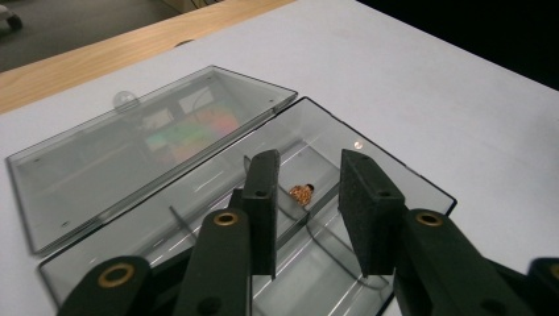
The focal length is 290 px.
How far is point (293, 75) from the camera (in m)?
0.30
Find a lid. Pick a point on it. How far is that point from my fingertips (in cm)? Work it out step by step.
Where the fingertips would meet: at (304, 177), depth ≈ 11.4 cm
Lid: at (132, 152), depth ≈ 22.0 cm
Forward = object depth - fingertip depth = 22.0 - 11.4 = 10.6 cm
Right of the fingertips ≈ -12.3 cm
Down from the fingertips ≈ -1.2 cm
Total distance = √(forward² + right² + down²) = √(10.6² + (-12.3)² + (-1.2)²) = 16.3 cm
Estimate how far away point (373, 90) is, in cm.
29.7
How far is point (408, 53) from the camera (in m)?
0.35
